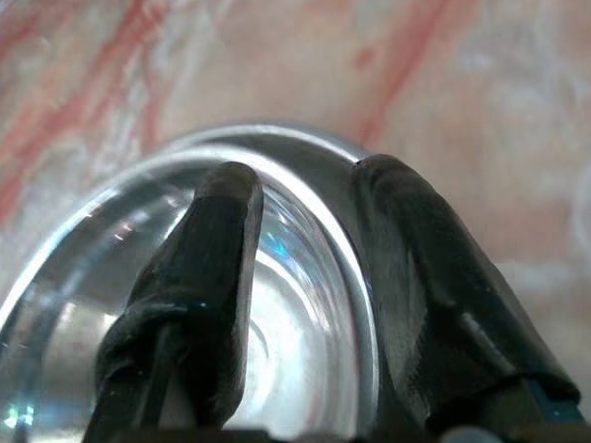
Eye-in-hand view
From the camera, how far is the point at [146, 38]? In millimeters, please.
326 millimeters or so.
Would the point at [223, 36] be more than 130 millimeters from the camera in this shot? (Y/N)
Y
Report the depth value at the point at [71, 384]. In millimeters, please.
I'd estimate 150 millimeters.
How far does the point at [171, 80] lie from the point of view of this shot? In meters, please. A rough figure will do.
Around 0.28 meters.
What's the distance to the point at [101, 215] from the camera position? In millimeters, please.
Around 161 millimeters.
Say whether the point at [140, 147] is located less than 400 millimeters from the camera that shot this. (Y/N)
Y
